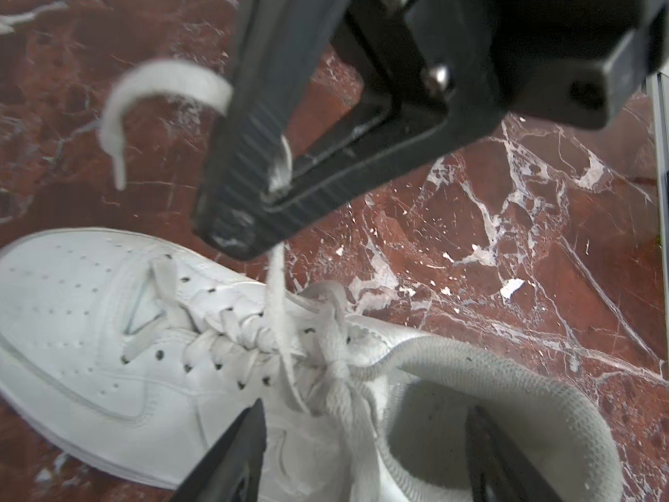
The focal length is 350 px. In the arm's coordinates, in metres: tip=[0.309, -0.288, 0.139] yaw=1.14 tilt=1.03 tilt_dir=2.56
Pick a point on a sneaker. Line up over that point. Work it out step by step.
Sneaker: pixel (87, 338)
Spot straight below the gripper: (346, 433)
Error right in the image: about -0.103 m
Error up in the image: about 0.034 m
Image right, in the arm's axes = (cos(yaw), sin(yaw)) = (cos(1.14), sin(1.14)) = (0.418, 0.909)
Image up, in the arm's axes = (-sin(yaw), cos(yaw)) = (-0.909, 0.418)
Move = error right * image right + error up * image up = -0.103 * (0.418, 0.909) + 0.034 * (-0.909, 0.418) = (-0.074, -0.079) m
New position = tip + move = (0.309, -0.288) + (-0.074, -0.079) = (0.235, -0.367) m
Distance to move = sqrt((-0.074)^2 + (-0.079)^2) = 0.108 m
Lined up before moving (within 0.02 m)? 0.108 >= 0.02, so no
